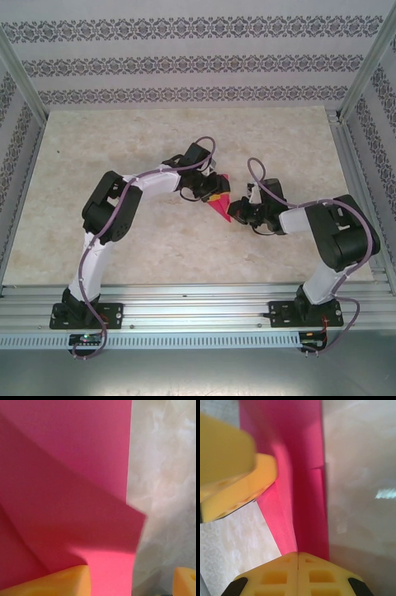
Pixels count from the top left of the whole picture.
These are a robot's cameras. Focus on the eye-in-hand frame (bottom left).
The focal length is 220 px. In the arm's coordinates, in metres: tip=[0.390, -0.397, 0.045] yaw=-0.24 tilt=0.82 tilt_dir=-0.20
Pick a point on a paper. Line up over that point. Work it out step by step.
Paper: at (57, 446)
Spot straight below the gripper: (111, 562)
Gap right in the picture ~ -0.014 m
Gap up in the picture ~ 0.054 m
Picture right, in the arm's axes = (cos(yaw), sin(yaw)) = (cos(-0.24), sin(-0.24)) = (0.971, -0.238)
Picture up, in the arm's axes = (-sin(yaw), cos(yaw)) = (0.238, 0.971)
Move = gap right * picture right + gap up * picture up = -0.014 * (0.971, -0.238) + 0.054 * (0.238, 0.971) = (-0.001, 0.056) m
Goal = tip + move = (0.390, -0.397) + (-0.001, 0.056) = (0.389, -0.341) m
Distance to move = sqrt((-0.001)**2 + 0.056**2) = 0.056 m
Lined up to begin with (within 0.02 m)? 0.056 >= 0.02, so no
